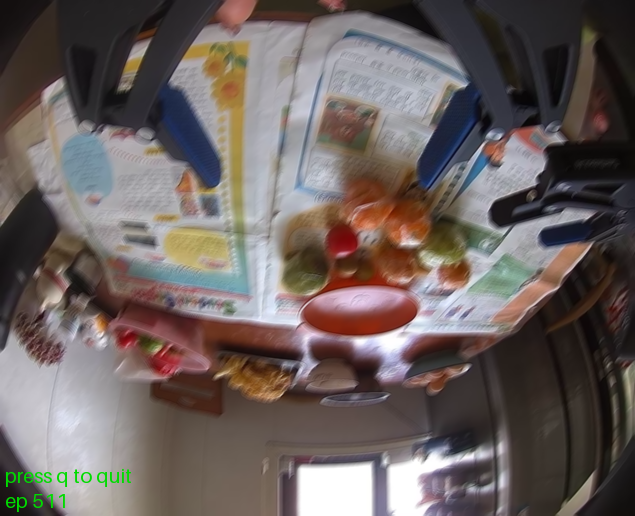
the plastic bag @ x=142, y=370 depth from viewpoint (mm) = 379
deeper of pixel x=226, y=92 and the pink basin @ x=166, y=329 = pink basin @ x=166, y=329
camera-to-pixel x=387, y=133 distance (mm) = 160
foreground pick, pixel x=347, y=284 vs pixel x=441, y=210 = pixel x=441, y=210
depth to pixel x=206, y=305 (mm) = 331
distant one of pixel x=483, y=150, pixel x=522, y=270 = pixel x=522, y=270
